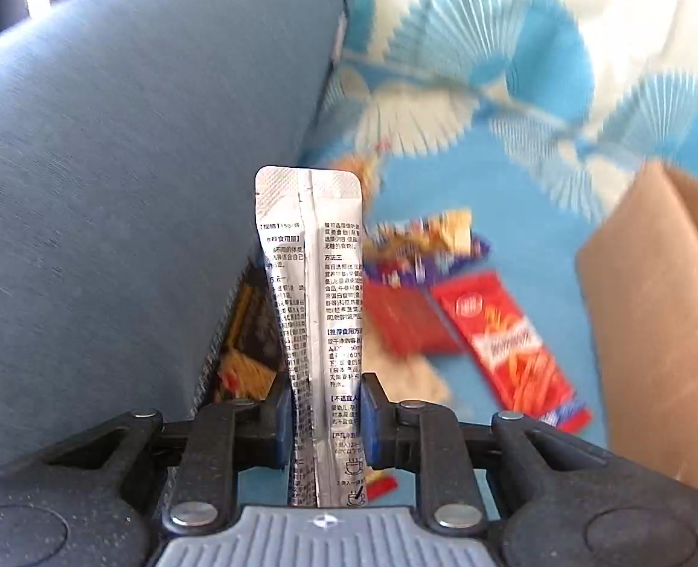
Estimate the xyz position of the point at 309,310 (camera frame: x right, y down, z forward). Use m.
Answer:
(-0.012, 0.008, 0.137)

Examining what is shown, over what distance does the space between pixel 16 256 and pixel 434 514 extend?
119mm

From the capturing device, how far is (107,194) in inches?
5.08

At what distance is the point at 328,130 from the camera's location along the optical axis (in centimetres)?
44.6

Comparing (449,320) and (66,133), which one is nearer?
(66,133)

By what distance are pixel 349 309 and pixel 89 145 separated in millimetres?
105

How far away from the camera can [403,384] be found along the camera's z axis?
0.803 ft

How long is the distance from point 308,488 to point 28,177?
0.432 ft

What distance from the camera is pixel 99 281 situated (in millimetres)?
119

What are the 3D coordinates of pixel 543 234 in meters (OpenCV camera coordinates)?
(0.190, -0.047, 0.407)

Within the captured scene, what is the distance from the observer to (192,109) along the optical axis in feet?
0.576

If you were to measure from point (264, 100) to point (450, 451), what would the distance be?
8.37 inches

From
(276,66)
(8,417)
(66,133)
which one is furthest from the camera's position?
(276,66)

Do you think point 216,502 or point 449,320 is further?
point 449,320

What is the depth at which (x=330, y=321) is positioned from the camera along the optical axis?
13.8 centimetres

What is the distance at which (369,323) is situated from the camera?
26.2 centimetres

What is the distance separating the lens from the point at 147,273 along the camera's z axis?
5.42 inches

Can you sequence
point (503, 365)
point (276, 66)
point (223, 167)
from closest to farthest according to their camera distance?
point (223, 167) → point (276, 66) → point (503, 365)

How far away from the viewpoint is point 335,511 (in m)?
0.062

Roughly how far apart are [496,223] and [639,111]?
314 millimetres

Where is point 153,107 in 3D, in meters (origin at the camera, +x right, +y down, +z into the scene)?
(-0.078, -0.071, 0.158)

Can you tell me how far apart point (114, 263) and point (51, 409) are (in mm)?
50

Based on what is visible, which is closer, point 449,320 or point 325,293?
point 325,293
